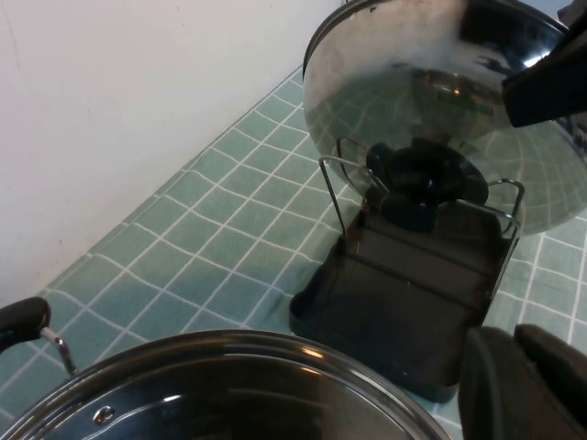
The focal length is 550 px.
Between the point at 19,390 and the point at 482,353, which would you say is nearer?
the point at 482,353

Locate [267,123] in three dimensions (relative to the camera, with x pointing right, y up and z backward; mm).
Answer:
(-31, 144, -765)

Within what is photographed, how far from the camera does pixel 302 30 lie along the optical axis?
2.786ft

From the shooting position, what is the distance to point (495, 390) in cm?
8.6

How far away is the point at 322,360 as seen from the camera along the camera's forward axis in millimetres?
306

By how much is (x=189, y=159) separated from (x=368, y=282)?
0.273 metres

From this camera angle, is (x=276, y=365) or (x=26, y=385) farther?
(x=26, y=385)

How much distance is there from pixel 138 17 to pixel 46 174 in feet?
0.524

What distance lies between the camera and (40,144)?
1.421 ft

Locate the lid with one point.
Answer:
(431, 111)

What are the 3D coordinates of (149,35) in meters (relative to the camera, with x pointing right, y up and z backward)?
(-0.129, 0.177, -0.512)

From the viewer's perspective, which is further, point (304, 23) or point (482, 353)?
point (304, 23)

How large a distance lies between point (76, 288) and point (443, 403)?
0.342 meters

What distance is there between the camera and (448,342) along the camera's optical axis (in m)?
0.477

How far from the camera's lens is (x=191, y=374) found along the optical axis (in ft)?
1.015

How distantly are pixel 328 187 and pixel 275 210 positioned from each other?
0.066m

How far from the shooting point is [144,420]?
307 mm

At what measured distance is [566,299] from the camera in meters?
0.514
